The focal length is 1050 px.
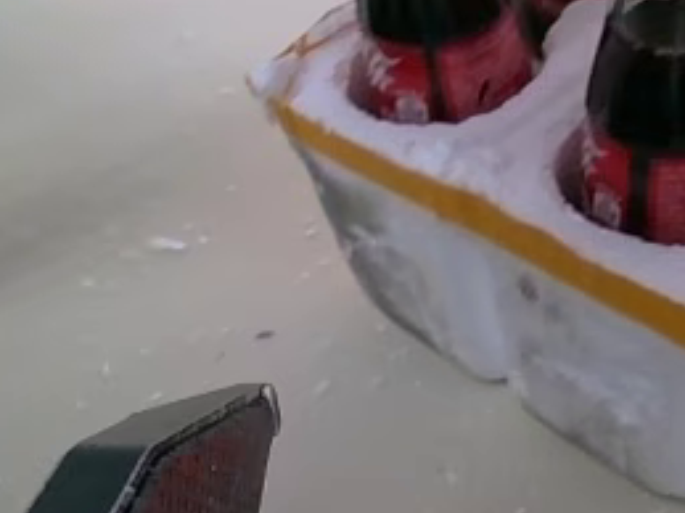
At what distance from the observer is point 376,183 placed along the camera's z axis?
12.47 inches

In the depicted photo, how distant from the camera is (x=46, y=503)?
73 mm

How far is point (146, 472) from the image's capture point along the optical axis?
0.077 metres

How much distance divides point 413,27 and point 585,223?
0.083m

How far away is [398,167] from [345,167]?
0.031 m

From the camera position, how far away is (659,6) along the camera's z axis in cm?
24.2

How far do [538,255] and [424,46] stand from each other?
77mm

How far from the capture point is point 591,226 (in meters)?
0.260

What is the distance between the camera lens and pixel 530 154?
0.287 metres

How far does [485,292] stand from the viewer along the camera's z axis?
1.023 feet

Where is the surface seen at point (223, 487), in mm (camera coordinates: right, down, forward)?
(-10, 19, 88)

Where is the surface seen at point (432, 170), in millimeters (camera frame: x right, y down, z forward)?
(25, -23, 289)

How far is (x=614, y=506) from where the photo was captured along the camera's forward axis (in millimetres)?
314

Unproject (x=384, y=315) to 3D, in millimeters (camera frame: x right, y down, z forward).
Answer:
(17, 23, 398)

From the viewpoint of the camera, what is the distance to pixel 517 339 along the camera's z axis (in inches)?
12.13
